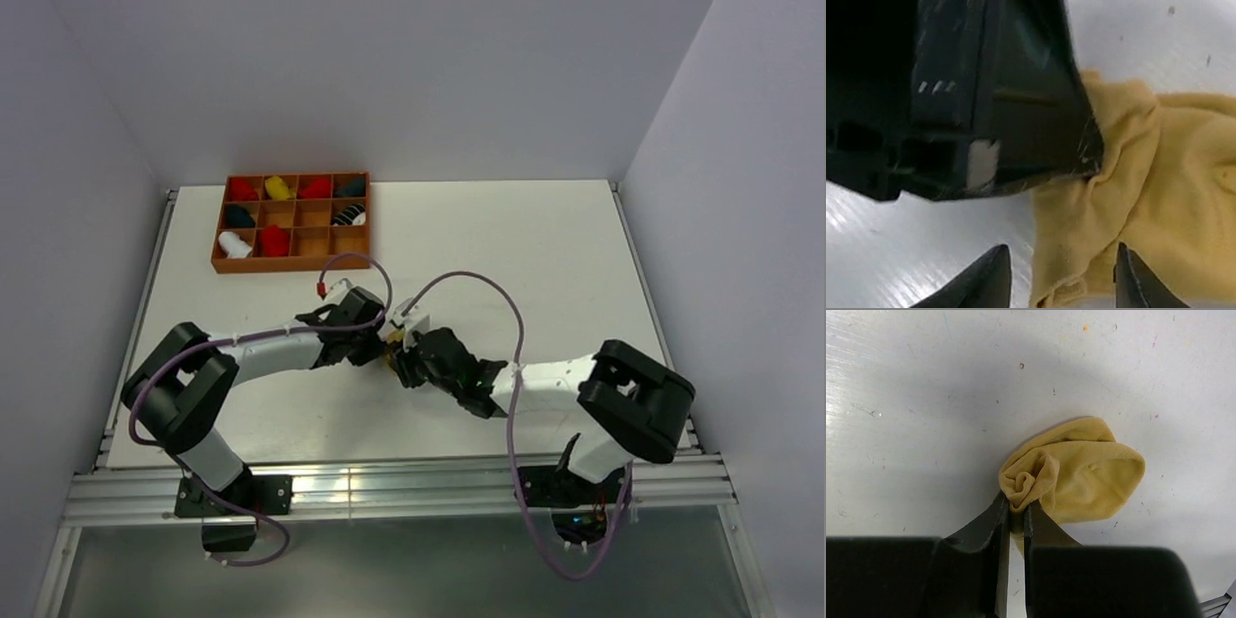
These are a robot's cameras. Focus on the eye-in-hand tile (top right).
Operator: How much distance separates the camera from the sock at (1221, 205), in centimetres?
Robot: 18.1 centimetres.
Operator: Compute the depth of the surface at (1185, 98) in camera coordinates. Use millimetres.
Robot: 201 millimetres.
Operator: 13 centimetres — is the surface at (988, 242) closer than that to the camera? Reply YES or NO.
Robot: NO.
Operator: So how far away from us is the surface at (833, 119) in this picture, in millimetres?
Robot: 109 millimetres.
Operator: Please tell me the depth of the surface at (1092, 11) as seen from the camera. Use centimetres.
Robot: 22.2 centimetres.
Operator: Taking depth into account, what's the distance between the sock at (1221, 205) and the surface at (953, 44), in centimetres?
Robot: 12.3 centimetres.
